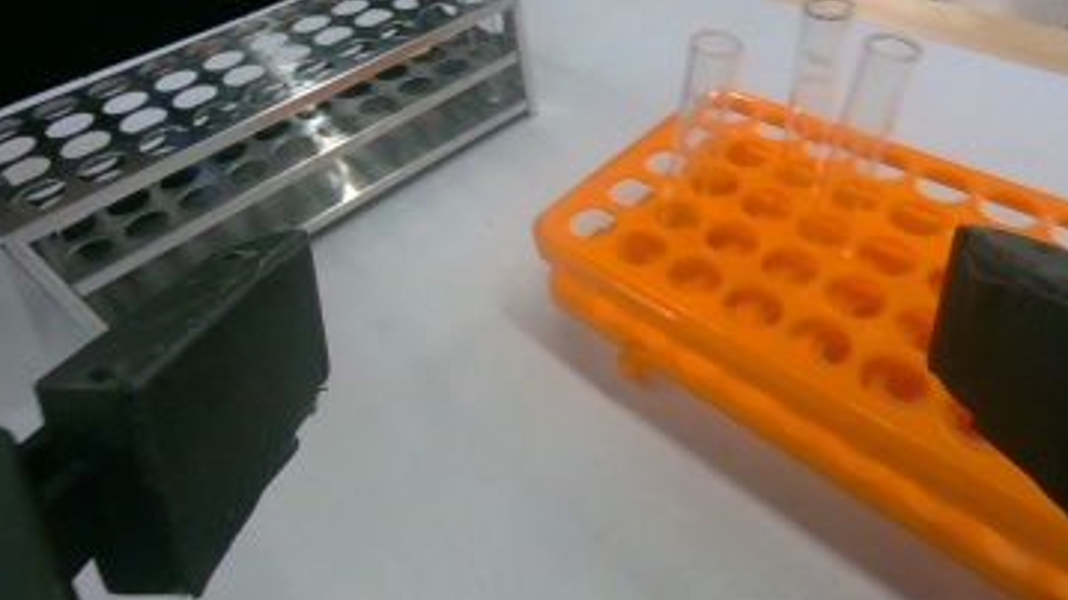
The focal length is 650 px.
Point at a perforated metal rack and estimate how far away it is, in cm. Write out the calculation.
Location: (147, 174)
Edges: (2, 244), (518, 9)
Size in pixels = sqrt((518 - 2)^2 + (244 - 9)^2) = 567 px
True size: about 24.0 cm
Distance from the camera = focal length * true size / size in pixels = 650 * 24.0 / 567 = 27.5 cm
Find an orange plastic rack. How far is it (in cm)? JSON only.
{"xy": [765, 300], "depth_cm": 20.5}
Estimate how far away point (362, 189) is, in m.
0.325
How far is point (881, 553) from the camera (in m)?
0.191
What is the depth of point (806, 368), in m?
0.182
